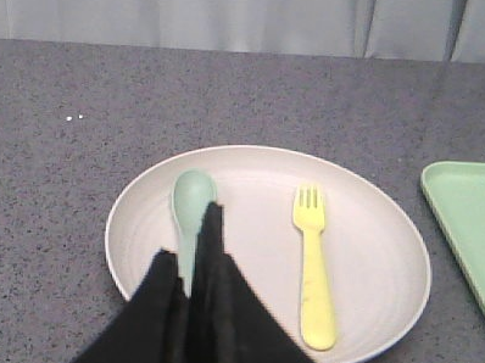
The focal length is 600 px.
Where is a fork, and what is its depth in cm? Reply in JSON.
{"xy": [318, 327], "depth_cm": 38.3}
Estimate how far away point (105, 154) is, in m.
0.545
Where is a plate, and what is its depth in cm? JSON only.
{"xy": [378, 266], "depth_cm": 43.7}
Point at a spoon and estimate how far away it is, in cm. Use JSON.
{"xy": [194, 191], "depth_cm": 47.0}
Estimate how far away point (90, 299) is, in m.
0.406
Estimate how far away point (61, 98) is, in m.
0.626
